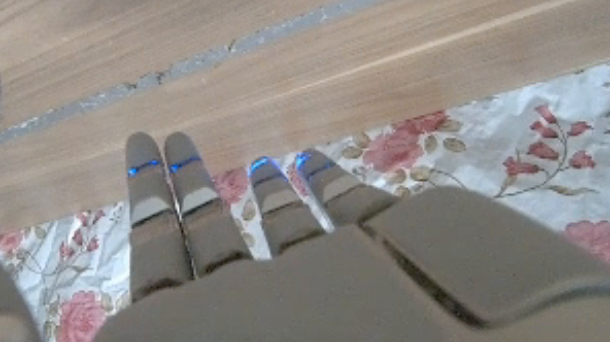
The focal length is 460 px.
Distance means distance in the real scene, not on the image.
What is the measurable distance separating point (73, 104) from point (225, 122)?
0.477 feet

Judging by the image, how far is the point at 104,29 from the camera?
0.262 meters

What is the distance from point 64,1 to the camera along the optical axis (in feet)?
0.752

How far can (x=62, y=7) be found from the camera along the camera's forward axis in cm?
23.3

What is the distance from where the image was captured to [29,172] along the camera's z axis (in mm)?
438

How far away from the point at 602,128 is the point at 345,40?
0.987ft

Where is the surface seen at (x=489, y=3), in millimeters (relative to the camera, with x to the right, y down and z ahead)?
(124, -109, 349)

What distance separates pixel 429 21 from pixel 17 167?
39.4cm

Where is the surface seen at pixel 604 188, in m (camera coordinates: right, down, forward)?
(0.263, 0.012, 0.482)

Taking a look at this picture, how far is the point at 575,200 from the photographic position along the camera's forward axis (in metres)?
0.479

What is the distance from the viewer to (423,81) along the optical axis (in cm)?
45.6

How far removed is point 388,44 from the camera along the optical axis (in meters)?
0.372

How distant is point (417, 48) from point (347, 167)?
185mm

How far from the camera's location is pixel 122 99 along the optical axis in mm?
347

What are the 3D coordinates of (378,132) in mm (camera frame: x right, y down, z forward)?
(77, -42, 553)

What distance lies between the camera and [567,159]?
49.8 centimetres

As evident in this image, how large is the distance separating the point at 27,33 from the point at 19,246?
0.521 meters
